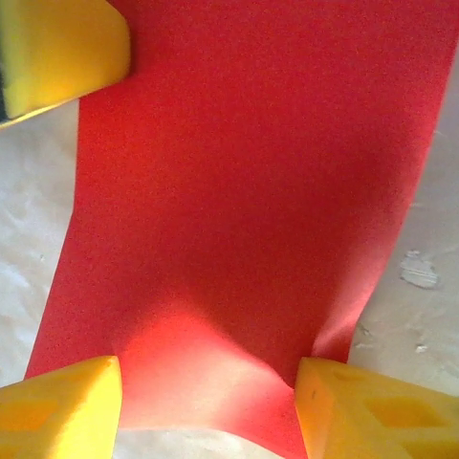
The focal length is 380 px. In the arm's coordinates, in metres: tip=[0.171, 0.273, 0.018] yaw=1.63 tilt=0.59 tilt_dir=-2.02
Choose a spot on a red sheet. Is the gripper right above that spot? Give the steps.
Red sheet: pixel (250, 167)
Spot straight below the gripper: (228, 360)
Error right in the picture ≈ 0.004 m
Error up in the picture ≈ 0.051 m
Picture right, in the arm's axes = (cos(yaw), sin(yaw)) = (cos(1.63), sin(1.63)) = (-0.059, 0.998)
Picture up, in the arm's axes = (-sin(yaw), cos(yaw)) = (-0.998, -0.059)
Move = error right × picture right + error up × picture up = 0.004 × (-0.059, 0.998) + 0.051 × (-0.998, -0.059) = (-0.051, 0.001) m
Target = tip + move = (0.171, 0.273) + (-0.051, 0.001) = (0.120, 0.274) m
Distance to move = √((-0.051)² + 0.001²) = 0.051 m
Lined up (within 0.02 m)? 0.051 ≥ 0.02, so no
